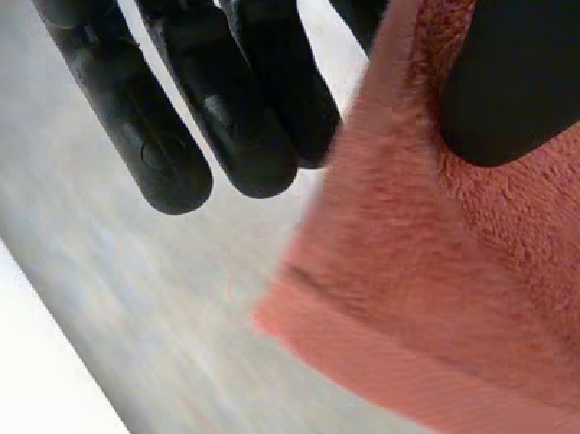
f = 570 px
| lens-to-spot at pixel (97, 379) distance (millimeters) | 690 |
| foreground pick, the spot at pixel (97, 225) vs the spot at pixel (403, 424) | spot at pixel (403, 424) |
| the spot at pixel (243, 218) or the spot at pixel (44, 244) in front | spot at pixel (243, 218) |
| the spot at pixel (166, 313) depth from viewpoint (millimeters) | 683 |
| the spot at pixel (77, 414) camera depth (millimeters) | 598 |
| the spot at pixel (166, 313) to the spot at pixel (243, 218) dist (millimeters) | 144 |
